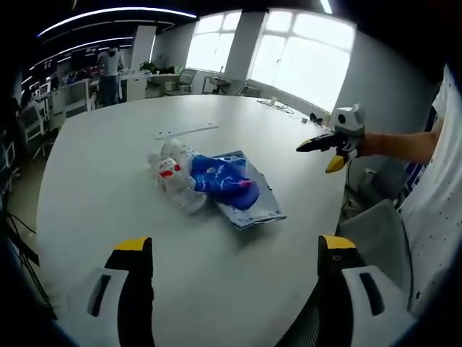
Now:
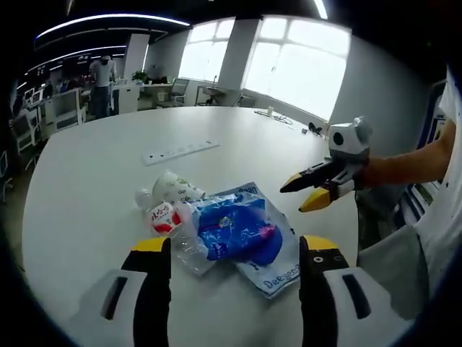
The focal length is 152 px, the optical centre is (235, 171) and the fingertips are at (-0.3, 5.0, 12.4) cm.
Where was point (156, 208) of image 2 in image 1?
[163, 161]
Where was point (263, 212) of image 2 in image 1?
[244, 169]
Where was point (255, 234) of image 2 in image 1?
[234, 182]
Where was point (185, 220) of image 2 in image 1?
[183, 167]
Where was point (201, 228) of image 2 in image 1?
[193, 170]
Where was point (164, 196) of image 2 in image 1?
[170, 155]
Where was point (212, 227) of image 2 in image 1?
[201, 171]
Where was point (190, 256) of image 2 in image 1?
[184, 195]
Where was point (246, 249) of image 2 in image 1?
[226, 192]
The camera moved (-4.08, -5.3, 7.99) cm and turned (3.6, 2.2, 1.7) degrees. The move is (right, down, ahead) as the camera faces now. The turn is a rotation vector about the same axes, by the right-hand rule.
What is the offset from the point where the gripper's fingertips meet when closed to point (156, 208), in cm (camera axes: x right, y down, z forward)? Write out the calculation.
In image 1: (163, 161)
Lens distortion: too large to triangulate
Depth ≈ 19.8 cm
Right of the camera ≈ -11.6 cm
Down from the camera ≈ 5.4 cm
From the fingertips = (right, down, depth) − fingertips = (-11.6, 5.4, 19.8) − (-0.3, 5.0, 12.4) = (-11.3, 0.4, 7.4) cm
If I closed now, would that point be between the fingertips? no
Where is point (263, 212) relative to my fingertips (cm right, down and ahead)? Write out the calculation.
In image 1: (244, 169)
Lens distortion: small
Without the rotation = (244, 169) rotated by (-3.6, -2.2, -1.7) degrees = (238, 178)
Shift in y = 178 − 212 = -34 px
Pixels from centre = 178 − 171 = 7 px
Depth = (focal length × move down − pixels from centre × move ahead) / shift = (152 × (-5.3) − 7 × 7.99) / (-34) = (-805.6 − 55.93) / (-34) = -861.53 / (-34) = 25.3 cm
Right of the camera ≈ 5.0 cm
Down from the camera ≈ 6.9 cm
From the fingertips = (right, down, depth) − fingertips = (5.0, 6.9, 25.3) − (-0.3, 5.0, 12.4) = (5.3, 1.9, 12.9) cm
If I closed now, would that point be between the fingertips? no
